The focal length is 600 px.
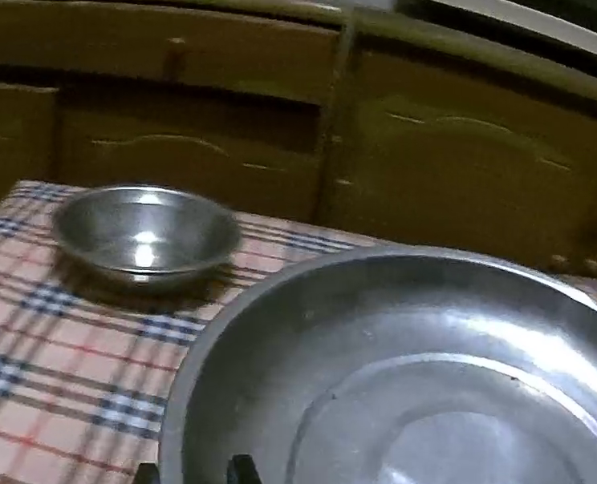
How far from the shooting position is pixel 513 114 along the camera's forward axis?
2.416ft

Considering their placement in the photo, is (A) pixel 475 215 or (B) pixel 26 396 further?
(A) pixel 475 215

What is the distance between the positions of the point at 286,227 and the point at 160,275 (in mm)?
221

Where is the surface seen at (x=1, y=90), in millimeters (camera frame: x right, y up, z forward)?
(-413, 232, 768)

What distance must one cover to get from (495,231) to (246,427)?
681mm

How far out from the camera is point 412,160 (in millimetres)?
775

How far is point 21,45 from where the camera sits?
73.5 cm

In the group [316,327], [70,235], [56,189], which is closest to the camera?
[316,327]

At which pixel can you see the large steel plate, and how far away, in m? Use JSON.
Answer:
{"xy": [481, 435], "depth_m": 0.211}

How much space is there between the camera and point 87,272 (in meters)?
0.496

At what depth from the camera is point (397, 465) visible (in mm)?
196

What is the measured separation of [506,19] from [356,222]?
0.361 meters

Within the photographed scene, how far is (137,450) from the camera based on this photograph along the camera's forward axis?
33.5 centimetres

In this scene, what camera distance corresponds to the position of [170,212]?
0.545 m

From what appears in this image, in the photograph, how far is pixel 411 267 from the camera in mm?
245

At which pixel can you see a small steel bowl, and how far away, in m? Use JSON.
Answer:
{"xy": [148, 239], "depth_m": 0.535}

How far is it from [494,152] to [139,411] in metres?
0.581

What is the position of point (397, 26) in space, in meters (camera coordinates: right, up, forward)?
(0.128, 0.269, 0.705)

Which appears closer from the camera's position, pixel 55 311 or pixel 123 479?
pixel 123 479
